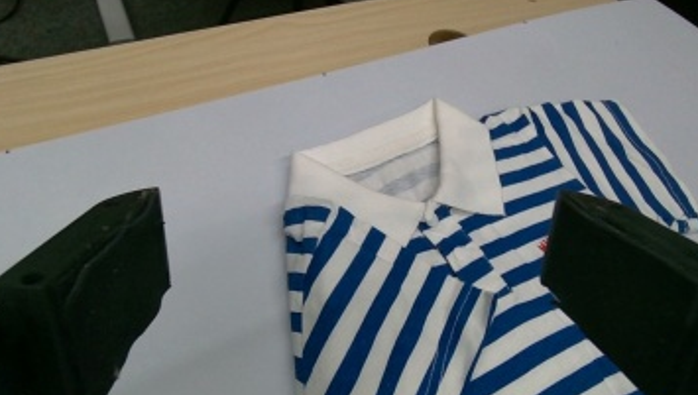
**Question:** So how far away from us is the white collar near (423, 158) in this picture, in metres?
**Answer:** 0.270 m.

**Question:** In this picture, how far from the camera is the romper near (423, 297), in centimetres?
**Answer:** 21.7 cm.

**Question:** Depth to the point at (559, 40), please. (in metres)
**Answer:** 0.380 m.

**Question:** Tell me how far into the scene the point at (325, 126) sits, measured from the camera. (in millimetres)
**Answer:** 276 mm.

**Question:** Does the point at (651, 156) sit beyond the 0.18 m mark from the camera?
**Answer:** Yes.

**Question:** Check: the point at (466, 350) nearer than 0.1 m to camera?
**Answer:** No.

